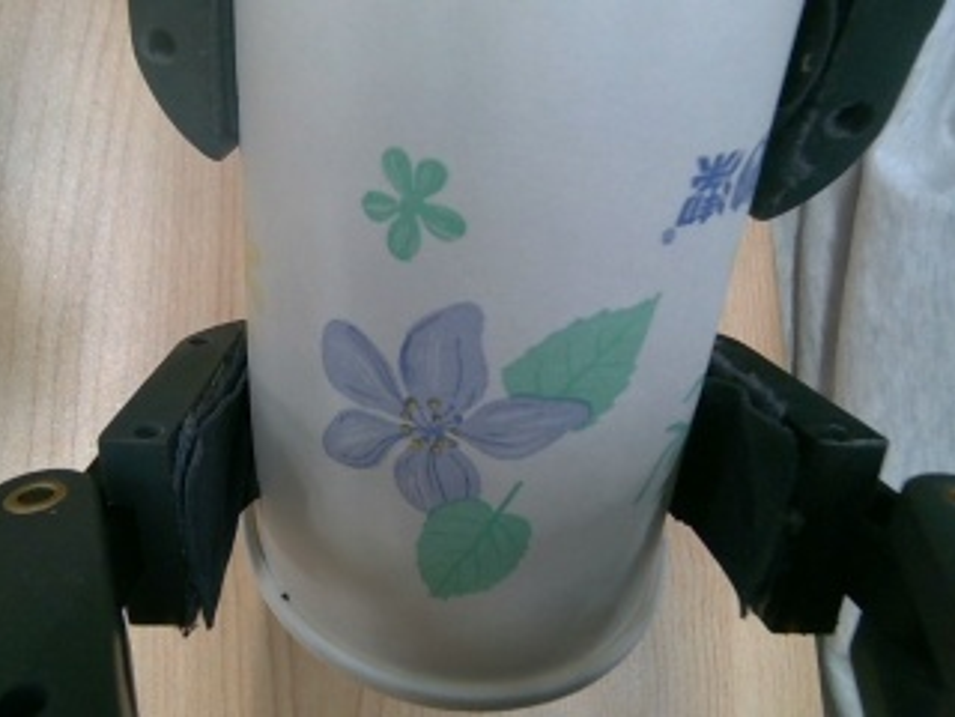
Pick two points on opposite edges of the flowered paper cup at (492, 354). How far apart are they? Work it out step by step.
Physical size ≈ 4.4 cm
Opposite edges: (252, 354), (705, 354)
Size in pixels = 705 - 252 = 453 px
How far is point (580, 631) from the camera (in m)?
0.070
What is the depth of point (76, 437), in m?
0.139
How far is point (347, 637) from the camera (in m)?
0.070
